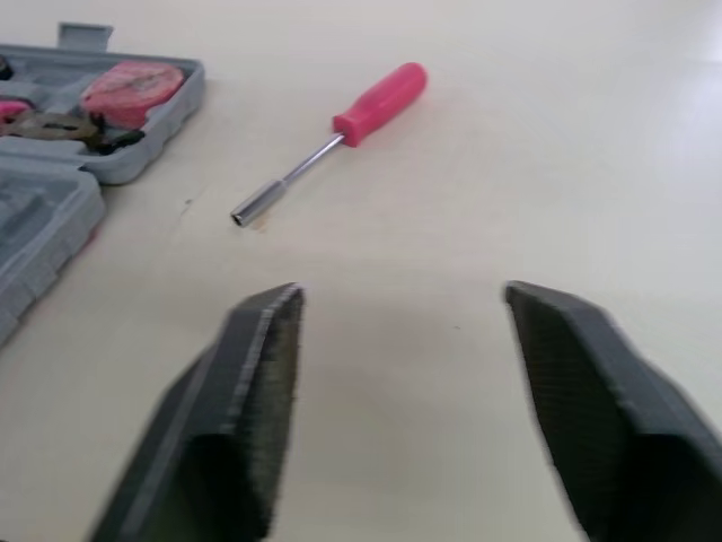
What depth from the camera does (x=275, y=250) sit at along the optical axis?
0.686 ft

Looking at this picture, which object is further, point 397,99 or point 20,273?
point 397,99

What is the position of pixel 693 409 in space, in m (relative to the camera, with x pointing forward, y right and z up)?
(0.061, 0.047, -0.019)

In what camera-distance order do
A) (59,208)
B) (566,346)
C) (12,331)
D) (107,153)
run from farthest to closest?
(107,153) → (59,208) → (12,331) → (566,346)

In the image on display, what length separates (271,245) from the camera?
0.693 feet

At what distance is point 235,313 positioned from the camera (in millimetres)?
74

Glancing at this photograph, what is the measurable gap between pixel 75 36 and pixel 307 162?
0.710 ft

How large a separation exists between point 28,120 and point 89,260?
4.74 inches

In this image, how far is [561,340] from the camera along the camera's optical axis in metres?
0.07

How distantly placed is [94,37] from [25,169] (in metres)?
0.15

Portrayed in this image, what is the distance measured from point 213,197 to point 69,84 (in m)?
0.16

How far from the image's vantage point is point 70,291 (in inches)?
7.63

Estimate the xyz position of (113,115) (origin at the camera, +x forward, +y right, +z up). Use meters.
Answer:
(0.265, -0.153, 0.098)

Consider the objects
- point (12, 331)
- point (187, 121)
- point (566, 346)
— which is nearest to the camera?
point (566, 346)

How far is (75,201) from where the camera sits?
20.7 centimetres

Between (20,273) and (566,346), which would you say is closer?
(566,346)

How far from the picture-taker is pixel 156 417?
64mm

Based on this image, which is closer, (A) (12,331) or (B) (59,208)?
(A) (12,331)

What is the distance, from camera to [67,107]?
0.27 meters

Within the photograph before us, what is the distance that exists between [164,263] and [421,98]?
0.649 feet

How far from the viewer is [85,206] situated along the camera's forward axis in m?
0.21

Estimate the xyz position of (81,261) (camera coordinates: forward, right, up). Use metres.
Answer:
(0.205, -0.133, 0.006)
